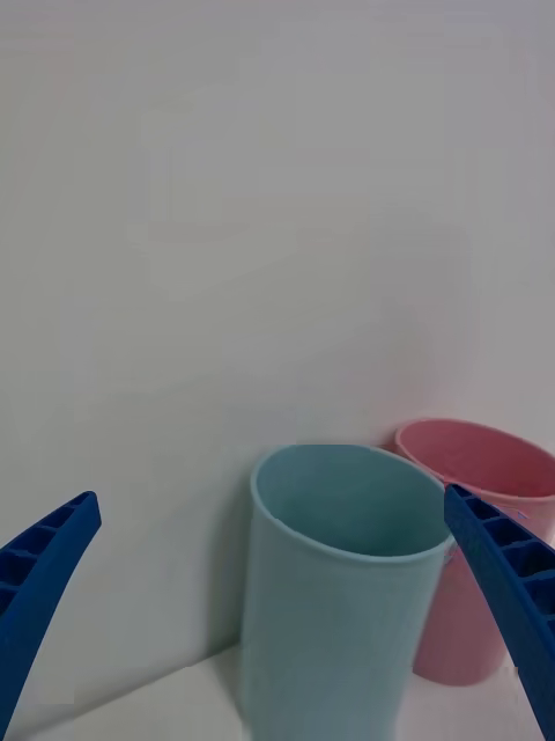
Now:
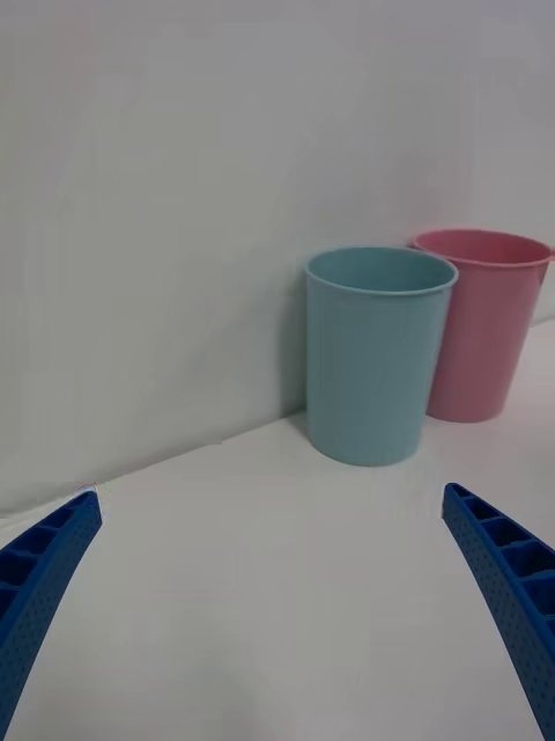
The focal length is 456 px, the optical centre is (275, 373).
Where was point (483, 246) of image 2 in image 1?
[476, 442]
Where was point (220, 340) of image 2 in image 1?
[123, 567]
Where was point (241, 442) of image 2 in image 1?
[139, 708]
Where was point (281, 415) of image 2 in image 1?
[206, 653]
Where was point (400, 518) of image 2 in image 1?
out of view
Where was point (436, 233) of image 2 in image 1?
[422, 424]
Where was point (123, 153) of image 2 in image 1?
out of view
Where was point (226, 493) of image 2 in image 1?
out of view
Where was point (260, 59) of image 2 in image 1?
[216, 220]
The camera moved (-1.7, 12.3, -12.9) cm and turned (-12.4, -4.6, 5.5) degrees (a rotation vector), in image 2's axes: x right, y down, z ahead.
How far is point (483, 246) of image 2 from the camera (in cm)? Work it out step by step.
Match in image 1: (476, 442)
Lens distortion: small
Corrected for the turn = (476, 442) rotated by (12.4, 4.6, -5.5) degrees = (522, 322)
Shift in y = 322 − 246 = 76 px
Pixels from centre = 322 − 373 = -51 px
Depth = (focal length × move down − pixels from centre × move ahead) / shift = (456 × 12.3 − (-51) × (-12.9)) / 76 = (5608.8 − 657.9) / 76 = 4950.9 / 76 = 65.1 cm
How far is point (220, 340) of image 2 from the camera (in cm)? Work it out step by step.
Match in image 1: (123, 567)
Lens distortion: small
Corrected for the turn = (123, 567) rotated by (12.4, 4.6, -5.5) degrees = (184, 467)
Shift in y = 467 − 340 = 127 px
Pixels from centre = 467 − 373 = 94 px
Depth = (focal length × move down − pixels from centre × move ahead) / shift = (456 × 12.3 − 94 × (-12.9)) / 127 = (5608.8 − (-1212.6)) / 127 = 6821.4 / 127 = 53.7 cm
